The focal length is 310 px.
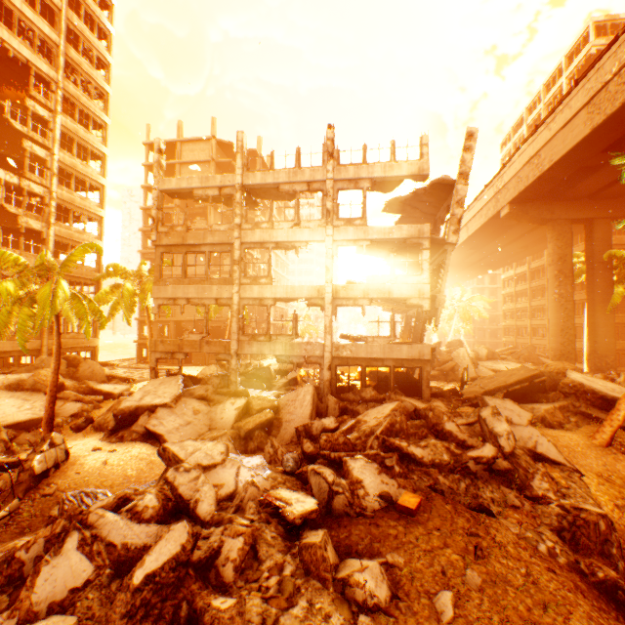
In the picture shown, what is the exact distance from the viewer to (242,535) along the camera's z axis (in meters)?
5.53

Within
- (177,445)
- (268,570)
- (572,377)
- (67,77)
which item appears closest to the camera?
(268,570)

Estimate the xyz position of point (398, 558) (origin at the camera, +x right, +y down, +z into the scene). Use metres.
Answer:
(1.58, 4.48, 5.70)

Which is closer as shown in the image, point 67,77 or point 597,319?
point 597,319

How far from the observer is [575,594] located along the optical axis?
5594 mm

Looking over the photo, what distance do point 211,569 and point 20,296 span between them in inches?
554

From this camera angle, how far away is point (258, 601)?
4.67 metres

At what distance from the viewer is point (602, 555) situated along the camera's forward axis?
22.4 ft

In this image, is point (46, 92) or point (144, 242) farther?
point (144, 242)

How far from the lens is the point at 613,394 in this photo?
1255 cm

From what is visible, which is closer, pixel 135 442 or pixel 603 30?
pixel 135 442

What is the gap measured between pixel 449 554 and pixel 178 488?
5.31 meters

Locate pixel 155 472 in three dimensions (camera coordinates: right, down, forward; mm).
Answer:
(-5274, 5373, 10516)

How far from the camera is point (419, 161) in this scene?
15.9m

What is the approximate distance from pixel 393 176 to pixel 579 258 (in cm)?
2709

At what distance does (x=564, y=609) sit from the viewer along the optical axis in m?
5.12

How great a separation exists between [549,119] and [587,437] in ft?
65.1

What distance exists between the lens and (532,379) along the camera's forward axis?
551 inches

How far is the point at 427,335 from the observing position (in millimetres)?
71125

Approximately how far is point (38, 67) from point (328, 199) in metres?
25.7

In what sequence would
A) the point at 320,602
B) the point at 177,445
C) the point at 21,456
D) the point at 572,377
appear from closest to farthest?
the point at 320,602 → the point at 177,445 → the point at 21,456 → the point at 572,377

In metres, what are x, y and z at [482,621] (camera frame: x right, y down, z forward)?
(2.49, 4.52, 4.57)

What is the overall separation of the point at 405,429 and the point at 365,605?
591cm
